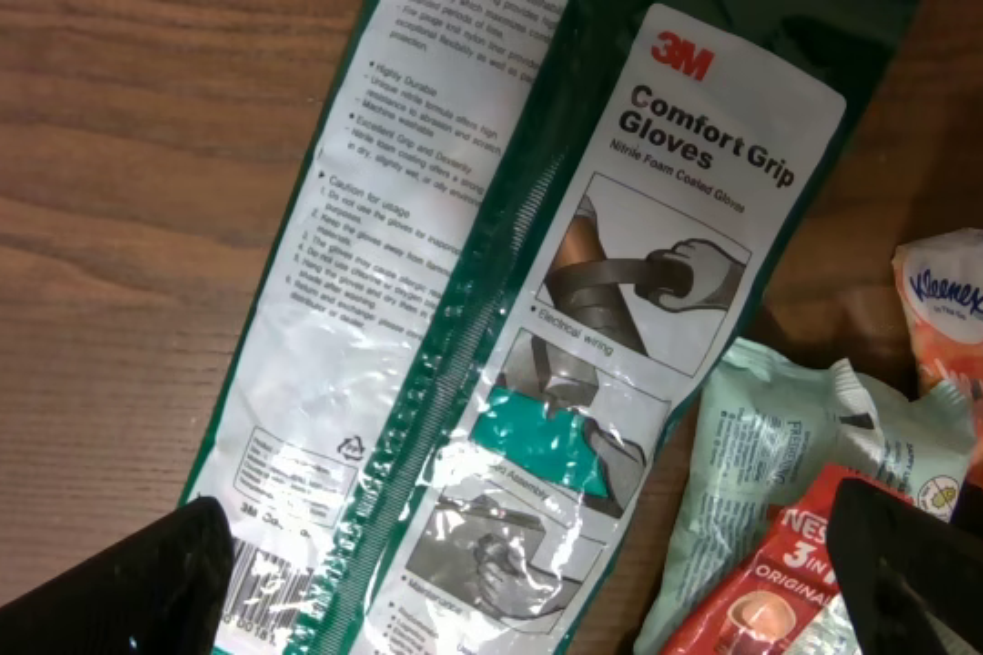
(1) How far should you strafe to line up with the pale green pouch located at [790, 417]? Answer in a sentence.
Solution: The left/right displacement of the pale green pouch located at [790, 417] relative to the tool tip is 77 mm to the right.
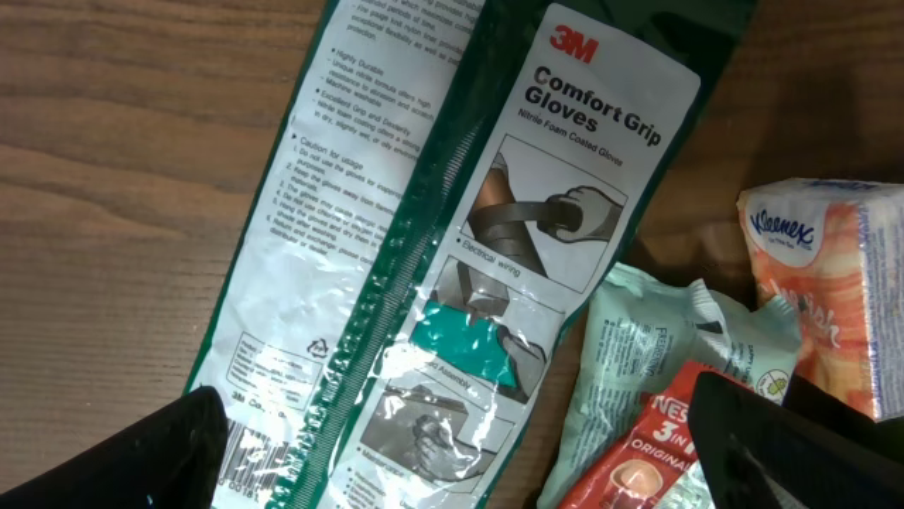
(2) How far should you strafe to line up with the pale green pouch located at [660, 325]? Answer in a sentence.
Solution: The left/right displacement of the pale green pouch located at [660, 325] relative to the tool tip is 77 mm to the right.
